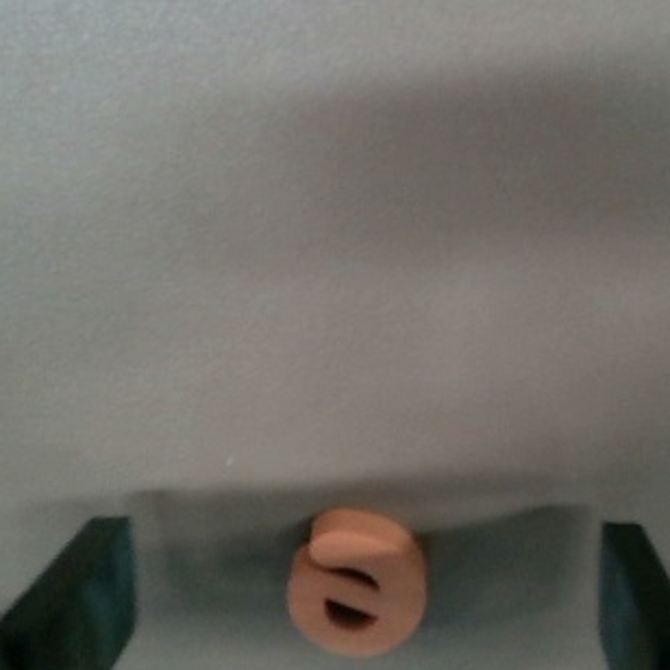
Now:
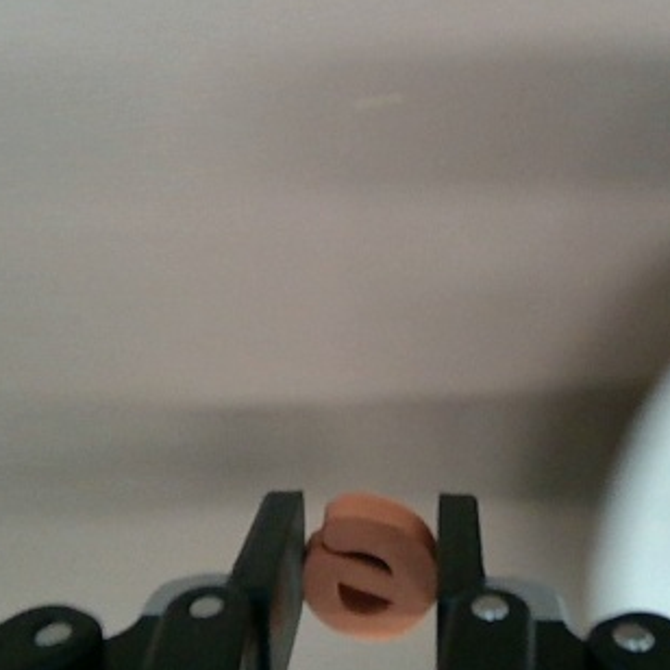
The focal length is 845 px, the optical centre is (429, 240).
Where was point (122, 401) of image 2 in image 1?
[553, 356]
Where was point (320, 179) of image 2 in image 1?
out of view
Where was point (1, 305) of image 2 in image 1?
[387, 235]
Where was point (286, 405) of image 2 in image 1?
out of view
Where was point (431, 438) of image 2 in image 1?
out of view
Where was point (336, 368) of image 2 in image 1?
out of view
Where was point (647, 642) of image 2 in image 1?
on the gripper
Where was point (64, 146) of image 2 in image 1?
out of view
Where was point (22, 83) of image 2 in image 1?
out of view
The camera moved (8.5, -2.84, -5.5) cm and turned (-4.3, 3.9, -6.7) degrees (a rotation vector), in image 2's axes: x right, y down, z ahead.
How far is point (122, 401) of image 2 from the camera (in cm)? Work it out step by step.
Same point in image 1: (553, 356)
Lens distortion: small
Without the rotation = (553, 356) rotated by (4.3, -3.9, 6.7) degrees = (484, 302)
Shift in x = 484 - 122 = 362 px
Pixels from centre = 484 - 429 = 55 px
Depth = (focal length * move right - pixels from centre * move ahead) / shift = (845 * 8.5 - 55 * (-5.5)) / 362 = (7182.5 - (-302.5)) / 362 = 7485 / 362 = 20.7 cm
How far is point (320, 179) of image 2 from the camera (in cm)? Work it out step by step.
Same point in image 1: out of view, so can't triangulate
Depth by eye ≈ 19.1 cm
